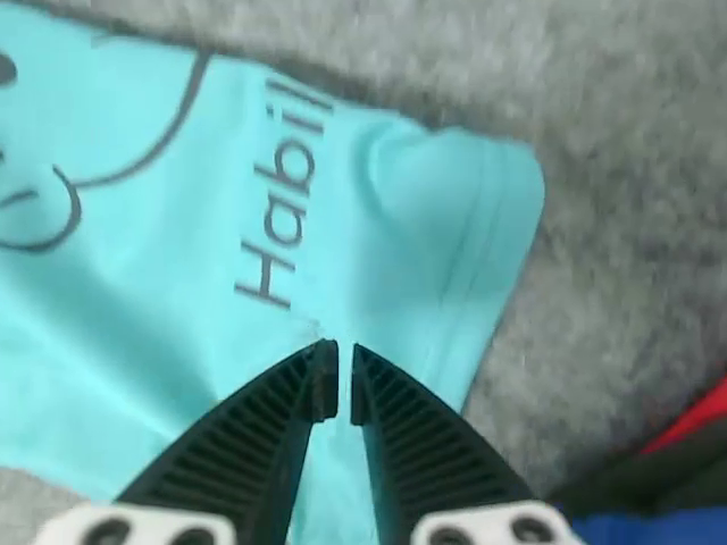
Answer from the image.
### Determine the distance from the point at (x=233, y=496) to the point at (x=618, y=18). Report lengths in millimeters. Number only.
144

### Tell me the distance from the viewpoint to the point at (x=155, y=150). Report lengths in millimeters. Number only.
146

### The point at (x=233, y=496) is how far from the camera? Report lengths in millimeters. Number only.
82

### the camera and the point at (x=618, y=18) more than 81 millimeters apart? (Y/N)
Y

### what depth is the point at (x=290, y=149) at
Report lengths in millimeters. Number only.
147

